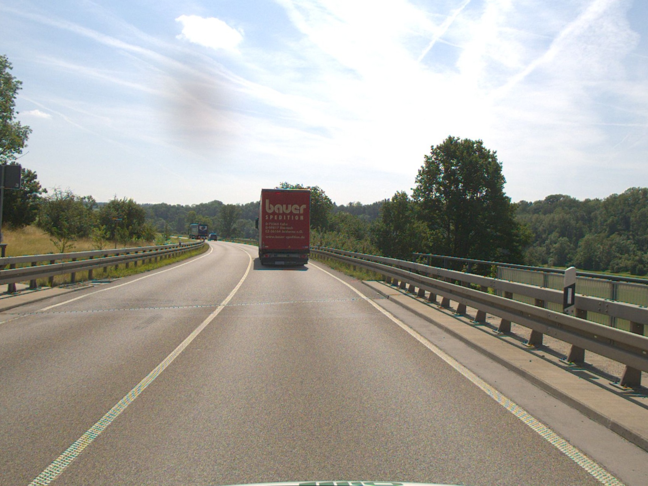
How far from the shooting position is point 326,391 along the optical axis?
6714 millimetres

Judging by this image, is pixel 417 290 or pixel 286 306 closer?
pixel 286 306

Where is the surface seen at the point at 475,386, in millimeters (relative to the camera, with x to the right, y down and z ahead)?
(1591, 1441, 6903)

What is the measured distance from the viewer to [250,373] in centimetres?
753

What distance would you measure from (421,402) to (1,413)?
373cm

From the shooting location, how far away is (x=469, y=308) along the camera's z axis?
46.9ft

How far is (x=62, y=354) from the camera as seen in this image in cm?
860

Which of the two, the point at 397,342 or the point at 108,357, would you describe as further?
the point at 397,342

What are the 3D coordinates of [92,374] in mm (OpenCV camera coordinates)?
(-2597, 1403, 7312)

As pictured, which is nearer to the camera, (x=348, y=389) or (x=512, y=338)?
(x=348, y=389)

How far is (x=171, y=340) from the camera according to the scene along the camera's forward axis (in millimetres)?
9863

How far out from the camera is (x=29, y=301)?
1454 centimetres

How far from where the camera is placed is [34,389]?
21.6ft

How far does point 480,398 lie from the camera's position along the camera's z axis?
641 cm

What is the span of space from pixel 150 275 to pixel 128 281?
289 centimetres

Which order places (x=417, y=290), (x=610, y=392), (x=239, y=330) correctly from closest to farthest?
(x=610, y=392) < (x=239, y=330) < (x=417, y=290)

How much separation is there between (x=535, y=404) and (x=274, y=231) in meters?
27.6

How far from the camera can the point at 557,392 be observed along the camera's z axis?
265 inches

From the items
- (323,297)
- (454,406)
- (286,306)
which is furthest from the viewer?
(323,297)

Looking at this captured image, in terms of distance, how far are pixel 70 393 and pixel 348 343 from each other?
14.6 ft

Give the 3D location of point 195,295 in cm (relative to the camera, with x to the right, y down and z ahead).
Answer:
(-344, 133, 1740)

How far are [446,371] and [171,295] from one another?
11.0m

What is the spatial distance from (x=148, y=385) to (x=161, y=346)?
247 centimetres
